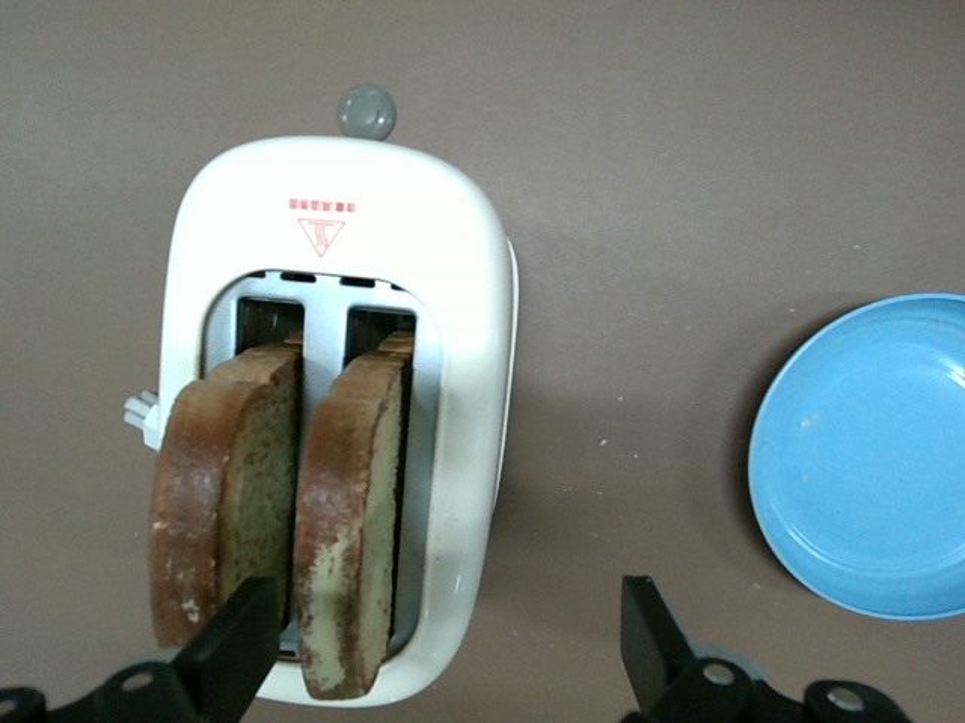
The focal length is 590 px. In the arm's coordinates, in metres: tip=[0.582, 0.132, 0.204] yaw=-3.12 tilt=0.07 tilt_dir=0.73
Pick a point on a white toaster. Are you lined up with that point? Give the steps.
White toaster: at (466, 332)
Going straight down, the gripper lands at: (467, 515)
Error right in the picture ≈ 0.001 m
Error up in the picture ≈ 0.069 m
Picture right, in the arm's axes = (cos(yaw), sin(yaw)) = (cos(-3.12), sin(-3.12)) = (-1.000, -0.022)
Picture up, in the arm's axes = (-sin(yaw), cos(yaw)) = (0.022, -1.000)
Move = error right × picture right + error up × picture up = 0.001 × (-1.000, -0.022) + 0.069 × (0.022, -1.000) = (0.001, -0.069) m
New position = tip + move = (0.582, 0.132) + (0.001, -0.069) = (0.583, 0.063) m
Length of the move = √(0.001² + (-0.069)²) = 0.069 m
Lined up (within 0.02 m)? 0.069 ≥ 0.02, so no
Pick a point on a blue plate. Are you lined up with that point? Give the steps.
Blue plate: at (875, 451)
Going straight down, the gripper lands at: (467, 515)
Error right in the picture ≈ 0.239 m
Error up in the picture ≈ -0.020 m, ignoring height (the point only appears above the landing spot because of the viewpoint)
Picture right, in the arm's axes = (cos(yaw), sin(yaw)) = (cos(-3.12), sin(-3.12)) = (-1.000, -0.022)
Picture up, in the arm's axes = (-sin(yaw), cos(yaw)) = (0.022, -1.000)
Move = error right × picture right + error up × picture up = 0.239 × (-1.000, -0.022) + (-0.020) × (0.022, -1.000) = (-0.239, 0.015) m
New position = tip + move = (0.582, 0.132) + (-0.239, 0.015) = (0.343, 0.147) m
Length of the move = √((-0.239)² + 0.015²) = 0.239 m
Lined up (within 0.02 m)? 0.239 ≥ 0.02, so no
